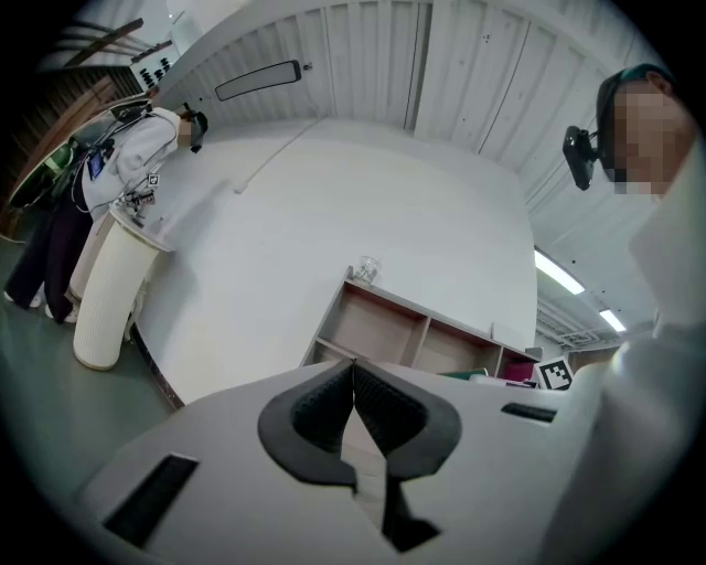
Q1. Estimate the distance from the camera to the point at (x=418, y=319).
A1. 57.9 cm.

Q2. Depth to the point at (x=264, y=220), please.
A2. 85.4 cm.

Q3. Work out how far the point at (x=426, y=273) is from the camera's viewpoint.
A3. 70.0 cm.

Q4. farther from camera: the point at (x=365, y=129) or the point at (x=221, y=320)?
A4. The point at (x=365, y=129).

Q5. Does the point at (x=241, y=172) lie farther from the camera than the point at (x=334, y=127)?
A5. No.

